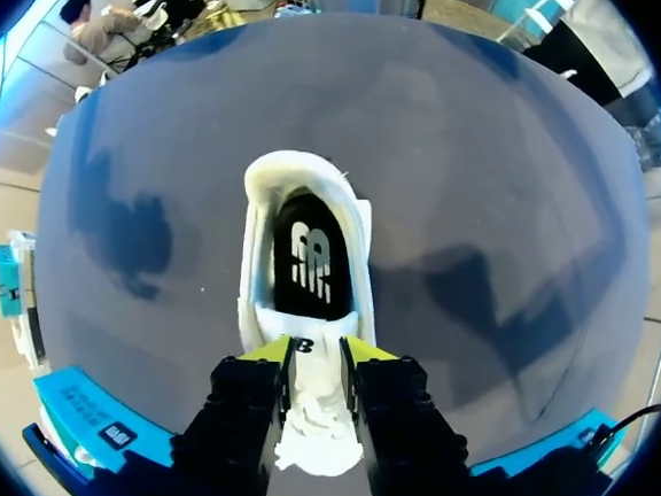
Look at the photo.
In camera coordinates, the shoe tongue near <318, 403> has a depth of 4.8 in.
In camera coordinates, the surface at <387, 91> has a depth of 8.7 in.
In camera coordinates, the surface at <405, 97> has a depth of 8.6 in.
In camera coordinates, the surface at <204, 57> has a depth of 9.5 in.
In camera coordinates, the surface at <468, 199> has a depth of 8.3 in.
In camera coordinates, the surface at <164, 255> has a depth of 9.2 in.
